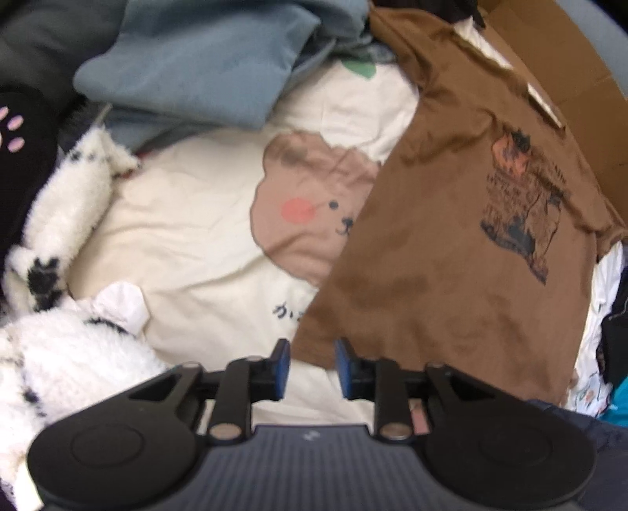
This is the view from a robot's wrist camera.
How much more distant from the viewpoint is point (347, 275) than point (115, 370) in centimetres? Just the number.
15.6
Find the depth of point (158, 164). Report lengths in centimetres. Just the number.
29.1
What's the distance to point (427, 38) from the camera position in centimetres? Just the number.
30.9
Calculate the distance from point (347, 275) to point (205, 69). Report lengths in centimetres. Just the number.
26.7
